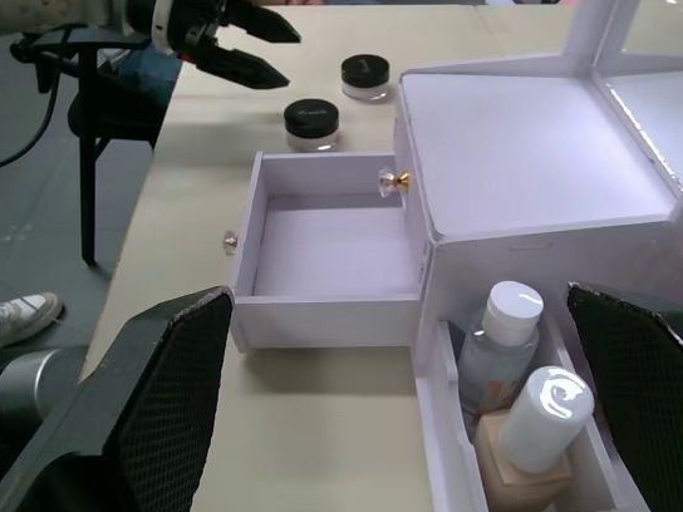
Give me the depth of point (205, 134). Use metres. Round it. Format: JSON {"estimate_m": 0.48}
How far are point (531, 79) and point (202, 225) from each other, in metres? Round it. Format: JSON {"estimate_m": 0.27}
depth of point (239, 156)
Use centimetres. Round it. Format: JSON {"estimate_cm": 46}
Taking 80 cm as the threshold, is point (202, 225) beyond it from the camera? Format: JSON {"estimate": false}
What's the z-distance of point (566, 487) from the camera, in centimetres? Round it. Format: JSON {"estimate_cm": 22}
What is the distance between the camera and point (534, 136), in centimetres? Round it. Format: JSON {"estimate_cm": 28}
